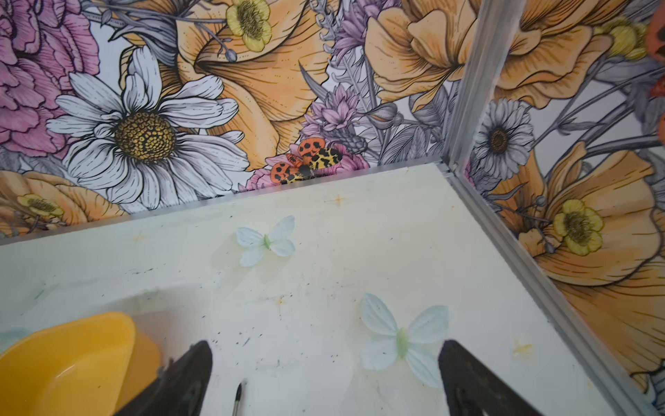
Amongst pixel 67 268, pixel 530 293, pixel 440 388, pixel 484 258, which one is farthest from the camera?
pixel 67 268

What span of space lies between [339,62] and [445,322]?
0.370 meters

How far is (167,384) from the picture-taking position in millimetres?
69

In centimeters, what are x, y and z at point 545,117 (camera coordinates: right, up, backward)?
(28.8, 12.4, -30.6)

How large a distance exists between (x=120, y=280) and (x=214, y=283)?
166 millimetres

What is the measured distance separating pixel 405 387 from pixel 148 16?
511 millimetres

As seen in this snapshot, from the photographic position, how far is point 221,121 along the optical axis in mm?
396

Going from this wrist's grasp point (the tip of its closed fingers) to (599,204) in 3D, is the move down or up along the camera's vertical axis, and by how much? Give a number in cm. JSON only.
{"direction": "up", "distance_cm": 6.6}

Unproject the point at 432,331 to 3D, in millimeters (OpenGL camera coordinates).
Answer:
(123, -123, -272)

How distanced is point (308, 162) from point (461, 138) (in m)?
0.300

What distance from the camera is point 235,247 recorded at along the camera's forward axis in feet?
1.263

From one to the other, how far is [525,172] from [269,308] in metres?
0.418

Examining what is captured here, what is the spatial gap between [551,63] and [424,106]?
171mm

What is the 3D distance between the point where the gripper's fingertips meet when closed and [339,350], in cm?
20.0

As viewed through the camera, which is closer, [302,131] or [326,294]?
[326,294]

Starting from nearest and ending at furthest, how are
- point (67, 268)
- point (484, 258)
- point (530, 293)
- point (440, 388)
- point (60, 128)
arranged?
1. point (440, 388)
2. point (530, 293)
3. point (484, 258)
4. point (60, 128)
5. point (67, 268)

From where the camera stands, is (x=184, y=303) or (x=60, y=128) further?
(x=60, y=128)

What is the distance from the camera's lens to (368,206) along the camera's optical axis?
0.405m

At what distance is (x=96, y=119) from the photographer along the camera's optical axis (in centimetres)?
36.9

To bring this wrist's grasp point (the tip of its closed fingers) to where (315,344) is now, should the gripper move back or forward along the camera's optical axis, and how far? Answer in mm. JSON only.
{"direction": "forward", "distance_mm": 183}

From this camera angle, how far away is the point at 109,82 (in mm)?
338

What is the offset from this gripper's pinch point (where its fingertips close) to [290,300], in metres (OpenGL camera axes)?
(-0.047, -0.054, -0.222)

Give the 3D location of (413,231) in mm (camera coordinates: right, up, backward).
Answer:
(135, -20, -362)

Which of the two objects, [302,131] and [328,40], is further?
[302,131]

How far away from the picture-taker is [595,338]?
286 mm

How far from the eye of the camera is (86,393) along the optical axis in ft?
0.888

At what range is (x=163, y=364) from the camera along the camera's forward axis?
0.922 ft
